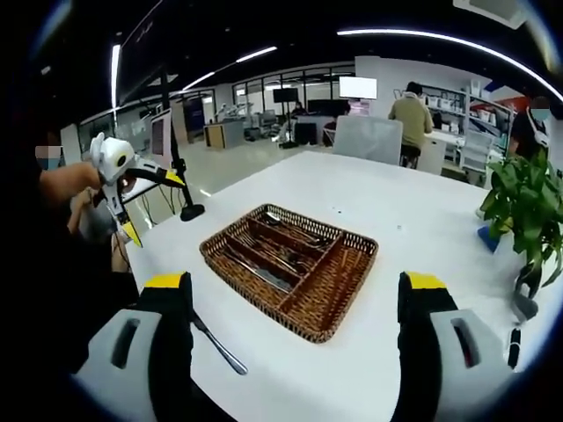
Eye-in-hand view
Seen from the camera, the spot at (191, 191) lies at a depth of 2.72 m.
The distance from the camera to the spot at (435, 110) is 3.47 m.
Judging by eye, the spot at (238, 188) is 0.80 m from the camera.
Measured in 3D, the distance from the spot at (238, 188) to the spot at (435, 110) is 5.40 m.
The distance from the spot at (301, 83) to the spot at (191, 191) is 4.91 m.
Along the camera's viewing axis, the spot at (432, 89) is 3.28 m out.
